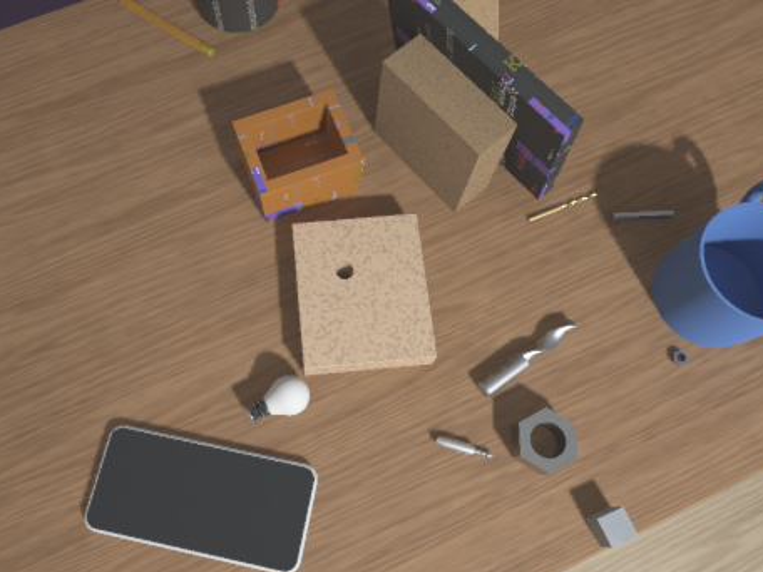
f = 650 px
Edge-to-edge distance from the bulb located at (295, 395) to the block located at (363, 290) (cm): 0.6 centimeters
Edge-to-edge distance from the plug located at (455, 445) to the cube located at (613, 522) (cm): 7.4 centimeters
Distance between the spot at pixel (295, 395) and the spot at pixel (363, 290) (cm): 9.0 centimeters
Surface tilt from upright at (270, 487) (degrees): 90°
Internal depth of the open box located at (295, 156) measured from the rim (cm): 3.9 centimeters
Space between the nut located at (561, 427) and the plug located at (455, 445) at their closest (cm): 1.4 centimeters
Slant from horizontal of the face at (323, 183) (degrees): 89°
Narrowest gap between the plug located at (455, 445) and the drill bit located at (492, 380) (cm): 3.5 centimeters
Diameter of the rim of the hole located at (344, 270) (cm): 1.3 centimeters
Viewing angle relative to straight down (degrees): 19°
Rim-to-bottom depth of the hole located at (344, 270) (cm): 2.2 centimeters
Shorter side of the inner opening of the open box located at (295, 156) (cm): 4.7 centimeters
